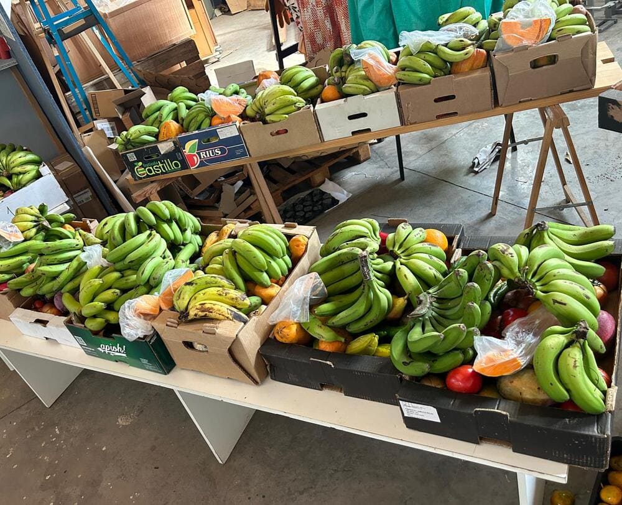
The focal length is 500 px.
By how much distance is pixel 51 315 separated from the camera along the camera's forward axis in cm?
231

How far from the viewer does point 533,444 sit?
131cm

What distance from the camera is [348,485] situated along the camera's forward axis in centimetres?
228

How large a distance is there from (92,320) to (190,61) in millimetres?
3735

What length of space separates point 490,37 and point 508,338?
2030 mm

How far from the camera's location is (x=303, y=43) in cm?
499

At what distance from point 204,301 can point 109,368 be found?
2.40ft

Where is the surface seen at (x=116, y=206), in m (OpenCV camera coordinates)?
(-1.72, -0.40, 4.42)

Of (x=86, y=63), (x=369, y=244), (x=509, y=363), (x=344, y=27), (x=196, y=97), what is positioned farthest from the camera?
(x=86, y=63)

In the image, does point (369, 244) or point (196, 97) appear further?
point (196, 97)

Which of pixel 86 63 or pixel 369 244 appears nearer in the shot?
pixel 369 244

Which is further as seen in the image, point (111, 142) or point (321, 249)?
point (111, 142)

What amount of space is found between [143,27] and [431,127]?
6.07 metres

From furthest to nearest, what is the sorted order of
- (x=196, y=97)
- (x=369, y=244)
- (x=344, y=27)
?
(x=344, y=27) → (x=196, y=97) → (x=369, y=244)

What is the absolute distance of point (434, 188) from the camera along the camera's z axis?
405 centimetres

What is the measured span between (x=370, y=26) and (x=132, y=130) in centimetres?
243

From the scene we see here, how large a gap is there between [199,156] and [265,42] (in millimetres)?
6154

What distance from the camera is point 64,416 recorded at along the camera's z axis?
3.07 meters

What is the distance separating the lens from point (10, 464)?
9.35 feet

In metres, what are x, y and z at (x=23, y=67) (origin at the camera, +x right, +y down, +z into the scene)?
(-2.20, -1.42, 3.83)

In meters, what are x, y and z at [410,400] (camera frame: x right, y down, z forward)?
(0.29, 0.42, 1.43)

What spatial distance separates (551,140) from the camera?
2.84 metres

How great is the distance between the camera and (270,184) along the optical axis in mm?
4359
